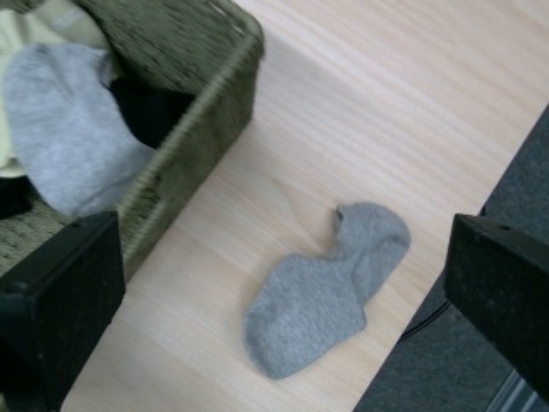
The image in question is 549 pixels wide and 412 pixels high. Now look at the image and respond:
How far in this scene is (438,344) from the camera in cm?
96.0

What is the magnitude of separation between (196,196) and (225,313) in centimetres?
9.0

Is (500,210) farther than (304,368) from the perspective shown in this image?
Yes

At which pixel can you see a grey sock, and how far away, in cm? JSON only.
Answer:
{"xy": [66, 129], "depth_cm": 21.6}

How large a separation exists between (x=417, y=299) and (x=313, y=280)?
0.09 m

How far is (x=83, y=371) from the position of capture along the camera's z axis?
0.27 metres

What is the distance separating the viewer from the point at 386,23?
0.970 ft

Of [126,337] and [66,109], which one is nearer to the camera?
[66,109]

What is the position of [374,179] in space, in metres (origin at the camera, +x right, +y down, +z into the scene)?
(0.076, -0.020, 0.289)

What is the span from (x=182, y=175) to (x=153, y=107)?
5.5 cm

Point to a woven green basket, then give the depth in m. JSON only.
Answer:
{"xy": [227, 78], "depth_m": 0.165}

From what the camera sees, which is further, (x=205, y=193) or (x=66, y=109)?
(x=205, y=193)

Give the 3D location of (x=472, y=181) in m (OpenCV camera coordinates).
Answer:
(0.151, -0.019, 0.295)

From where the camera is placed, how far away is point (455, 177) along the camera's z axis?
294 millimetres

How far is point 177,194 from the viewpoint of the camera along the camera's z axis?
0.22 meters

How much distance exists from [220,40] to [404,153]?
0.17 meters

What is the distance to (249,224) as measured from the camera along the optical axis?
0.28m

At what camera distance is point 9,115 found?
21.9 cm

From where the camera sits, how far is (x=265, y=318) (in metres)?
0.27
